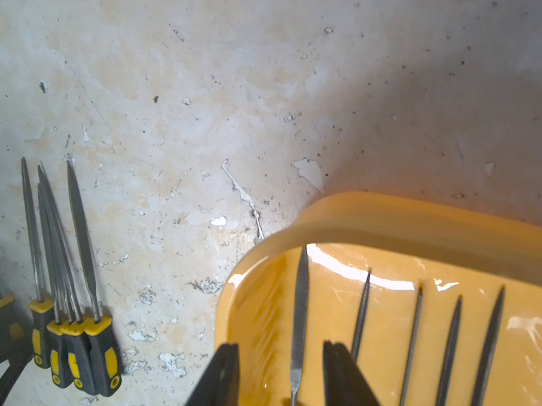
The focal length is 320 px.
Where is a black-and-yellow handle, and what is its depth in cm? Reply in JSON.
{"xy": [102, 342], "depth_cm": 24.0}
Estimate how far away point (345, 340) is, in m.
0.180
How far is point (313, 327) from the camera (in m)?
0.185
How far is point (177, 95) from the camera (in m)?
0.174
